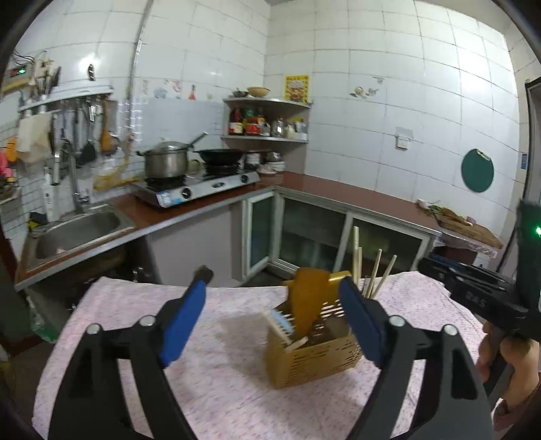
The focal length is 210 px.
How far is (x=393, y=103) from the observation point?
1.22 metres

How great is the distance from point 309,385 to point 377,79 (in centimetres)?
187.3

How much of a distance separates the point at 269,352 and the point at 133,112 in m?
1.35

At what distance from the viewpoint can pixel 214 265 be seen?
4.002ft

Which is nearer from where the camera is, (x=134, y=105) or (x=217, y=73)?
(x=134, y=105)

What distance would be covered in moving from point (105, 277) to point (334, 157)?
173.4 cm

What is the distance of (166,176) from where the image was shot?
0.90 m

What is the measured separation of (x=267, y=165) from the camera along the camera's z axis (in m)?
1.76

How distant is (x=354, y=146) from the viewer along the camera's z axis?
153.2 centimetres

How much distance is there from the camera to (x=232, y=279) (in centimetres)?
141.7

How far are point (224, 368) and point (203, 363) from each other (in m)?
0.04

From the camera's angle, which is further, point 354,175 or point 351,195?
point 354,175

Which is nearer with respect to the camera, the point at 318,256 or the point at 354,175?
the point at 318,256

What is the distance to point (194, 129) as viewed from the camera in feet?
4.45

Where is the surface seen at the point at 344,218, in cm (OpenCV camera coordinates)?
(44.2, -2.2, 121.1)

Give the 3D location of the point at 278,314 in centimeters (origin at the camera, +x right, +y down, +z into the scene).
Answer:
(0.9, 12.0, 25.4)

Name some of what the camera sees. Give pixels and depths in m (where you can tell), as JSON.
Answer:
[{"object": "wooden spatula", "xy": [309, 298], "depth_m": 0.251}, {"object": "pink floral tablecloth", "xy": [219, 389], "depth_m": 0.240}, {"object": "brown counter", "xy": [355, 193], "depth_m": 1.397}, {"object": "yellow slotted utensil holder", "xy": [314, 355], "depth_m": 0.223}, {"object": "stove", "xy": [199, 190], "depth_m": 0.964}, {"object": "sink", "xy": [77, 234]}]

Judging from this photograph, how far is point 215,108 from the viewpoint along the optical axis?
4.748 feet
